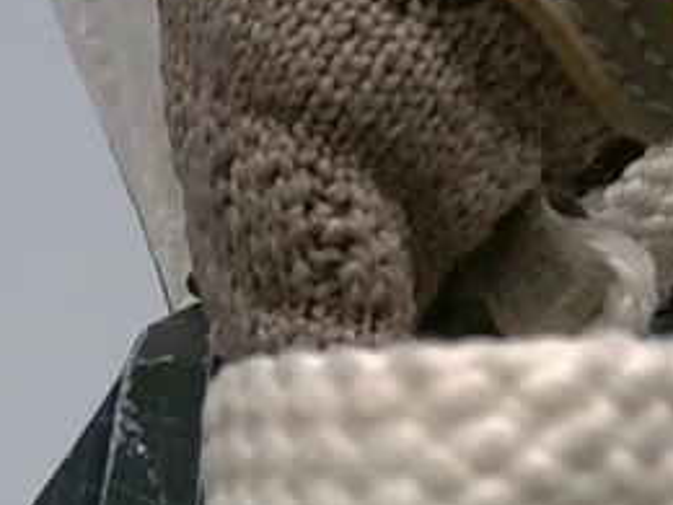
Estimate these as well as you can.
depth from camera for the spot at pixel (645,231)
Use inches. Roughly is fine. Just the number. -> 3
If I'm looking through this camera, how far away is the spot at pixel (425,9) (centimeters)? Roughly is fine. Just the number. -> 6
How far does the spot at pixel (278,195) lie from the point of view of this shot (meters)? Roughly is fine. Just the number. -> 0.06
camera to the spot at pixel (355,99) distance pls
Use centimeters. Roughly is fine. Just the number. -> 6
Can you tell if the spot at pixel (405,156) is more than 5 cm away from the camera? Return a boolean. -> true
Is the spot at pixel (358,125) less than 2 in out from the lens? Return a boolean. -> false
